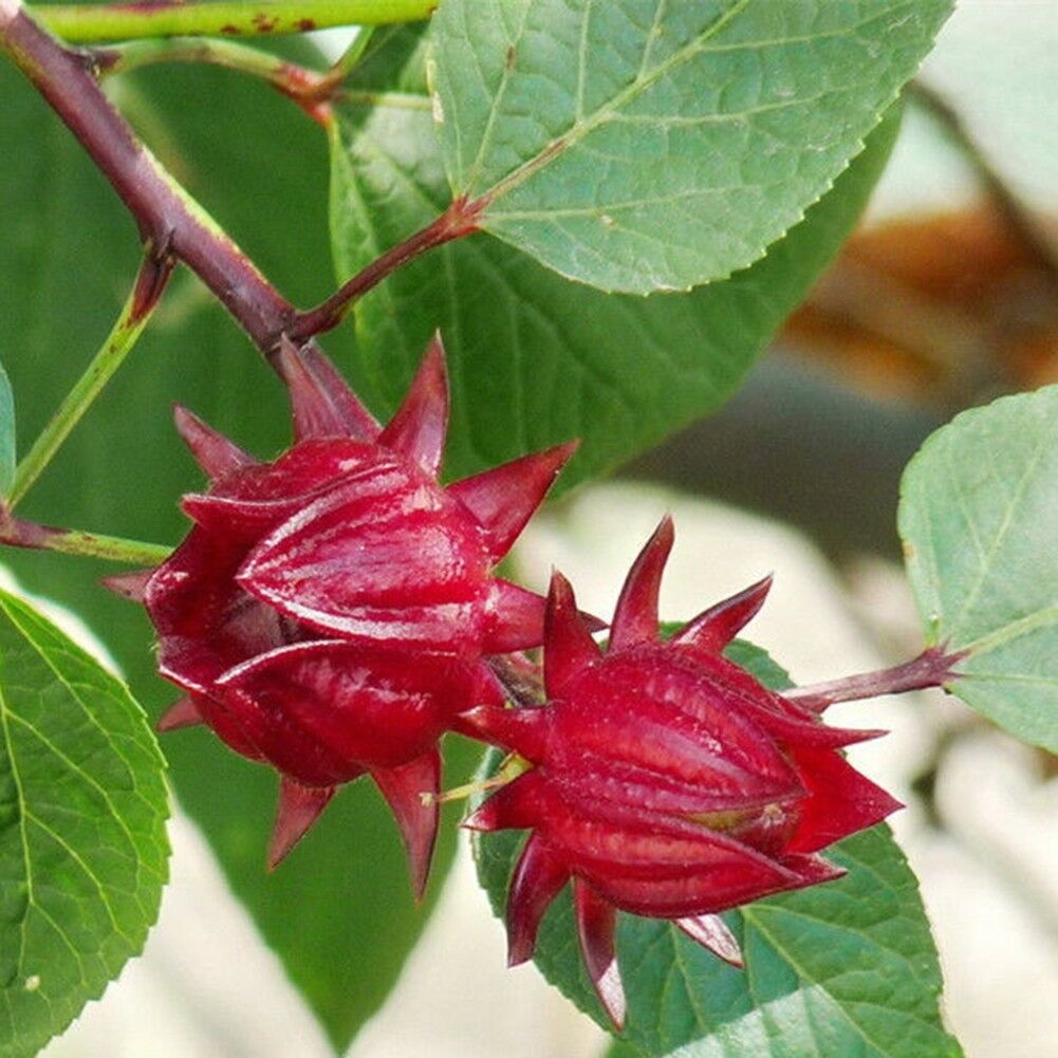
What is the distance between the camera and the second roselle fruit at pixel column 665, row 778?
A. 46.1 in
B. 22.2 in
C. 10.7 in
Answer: C
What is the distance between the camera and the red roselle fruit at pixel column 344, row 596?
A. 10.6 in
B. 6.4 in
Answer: A
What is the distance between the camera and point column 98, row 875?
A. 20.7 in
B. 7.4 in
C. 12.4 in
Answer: C
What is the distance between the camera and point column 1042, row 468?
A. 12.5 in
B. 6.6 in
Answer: A
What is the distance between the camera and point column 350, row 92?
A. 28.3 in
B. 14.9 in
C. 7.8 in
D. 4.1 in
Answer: B
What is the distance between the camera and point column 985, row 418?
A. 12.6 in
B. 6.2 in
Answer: A
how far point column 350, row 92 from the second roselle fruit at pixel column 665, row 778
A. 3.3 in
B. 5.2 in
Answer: B
